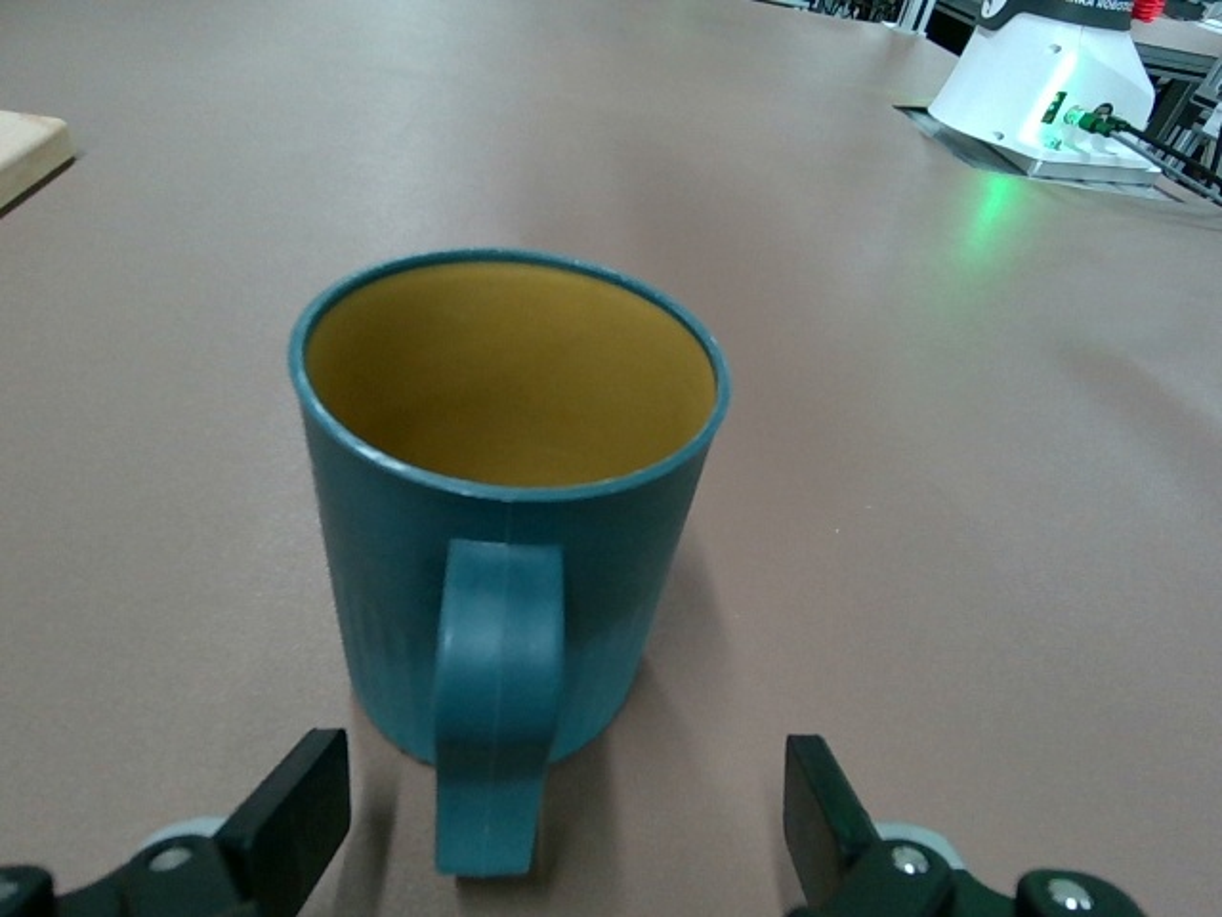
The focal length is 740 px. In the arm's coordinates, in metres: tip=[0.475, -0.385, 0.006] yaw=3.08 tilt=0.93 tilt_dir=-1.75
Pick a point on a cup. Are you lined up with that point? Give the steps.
Cup: pixel (516, 409)
Going straight down, the gripper lands at: (570, 746)
Offset right in the picture ~ -0.019 m
Offset up in the picture ~ 0.064 m
Picture right, in the arm's axes = (cos(yaw), sin(yaw)) = (cos(3.08), sin(3.08)) = (-0.998, 0.062)
Picture up, in the arm's axes = (-sin(yaw), cos(yaw)) = (-0.062, -0.998)
Move = offset right * picture right + offset up * picture up = -0.019 * (-0.998, 0.062) + 0.064 * (-0.062, -0.998) = (0.015, -0.065) m
Target = tip + move = (0.475, -0.385) + (0.015, -0.065) = (0.490, -0.450) m
Length of the move = sqrt(0.015**2 + (-0.065)**2) = 0.067 m
Lined up (within 0.02 m)? 0.067 >= 0.02, so no
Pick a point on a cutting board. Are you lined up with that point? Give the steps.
Cutting board: pixel (35, 144)
Going straight down, the gripper lands at: (570, 746)
Offset right in the picture ~ -0.265 m
Offset up in the picture ~ 0.285 m
Picture right, in the arm's axes = (cos(yaw), sin(yaw)) = (cos(3.08), sin(3.08)) = (-0.998, 0.062)
Picture up, in the arm's axes = (-sin(yaw), cos(yaw)) = (-0.062, -0.998)
Move = offset right * picture right + offset up * picture up = -0.265 * (-0.998, 0.062) + 0.285 * (-0.062, -0.998) = (0.247, -0.301) m
Target = tip + move = (0.475, -0.385) + (0.247, -0.301) = (0.722, -0.686) m
Length of the move = sqrt(0.247**2 + (-0.301)**2) = 0.389 m
Lined up (within 0.02 m)? 0.389 >= 0.02, so no
